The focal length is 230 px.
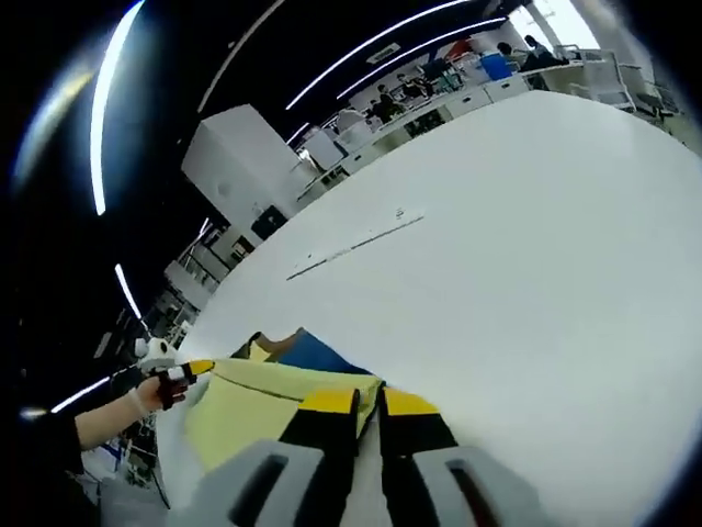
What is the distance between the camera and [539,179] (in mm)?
175

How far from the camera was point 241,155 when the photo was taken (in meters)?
2.18

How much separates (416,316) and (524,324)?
8.2 cm

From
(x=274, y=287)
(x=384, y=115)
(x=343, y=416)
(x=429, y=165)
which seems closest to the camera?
(x=343, y=416)

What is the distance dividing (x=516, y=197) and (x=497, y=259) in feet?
0.29

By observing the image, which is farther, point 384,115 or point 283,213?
point 384,115

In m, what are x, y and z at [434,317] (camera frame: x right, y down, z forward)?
(0.050, 0.027, 0.159)

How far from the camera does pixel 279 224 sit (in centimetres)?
252.7

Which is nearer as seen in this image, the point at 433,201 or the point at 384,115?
the point at 433,201

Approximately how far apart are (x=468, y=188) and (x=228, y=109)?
361.2cm

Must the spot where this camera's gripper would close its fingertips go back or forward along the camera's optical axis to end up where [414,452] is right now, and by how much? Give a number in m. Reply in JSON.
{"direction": "back", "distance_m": 0.070}

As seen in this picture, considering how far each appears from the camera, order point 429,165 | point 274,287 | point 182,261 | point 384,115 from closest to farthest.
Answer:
point 429,165 → point 274,287 → point 384,115 → point 182,261

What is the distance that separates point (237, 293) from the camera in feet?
2.42

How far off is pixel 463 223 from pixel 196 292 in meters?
6.44

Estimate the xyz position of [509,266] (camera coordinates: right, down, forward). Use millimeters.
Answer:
(105, -10, 144)

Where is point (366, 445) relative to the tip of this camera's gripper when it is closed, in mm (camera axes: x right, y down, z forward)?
(-10, 47, -11)

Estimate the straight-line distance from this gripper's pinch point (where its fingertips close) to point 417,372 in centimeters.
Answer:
2.5

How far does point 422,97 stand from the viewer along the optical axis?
380.6 centimetres

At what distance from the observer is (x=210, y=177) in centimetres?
236.5

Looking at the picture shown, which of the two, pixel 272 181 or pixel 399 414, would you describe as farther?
pixel 272 181

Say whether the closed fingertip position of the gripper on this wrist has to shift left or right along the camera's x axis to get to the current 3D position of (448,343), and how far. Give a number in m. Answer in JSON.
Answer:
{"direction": "right", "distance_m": 0.042}

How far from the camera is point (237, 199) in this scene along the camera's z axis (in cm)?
252.3

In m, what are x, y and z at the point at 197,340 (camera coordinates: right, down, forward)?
(-0.676, 0.248, 0.742)

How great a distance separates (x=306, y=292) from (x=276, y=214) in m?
2.50

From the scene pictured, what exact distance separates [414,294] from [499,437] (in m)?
0.13

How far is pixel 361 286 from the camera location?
252mm

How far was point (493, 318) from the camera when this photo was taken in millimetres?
128
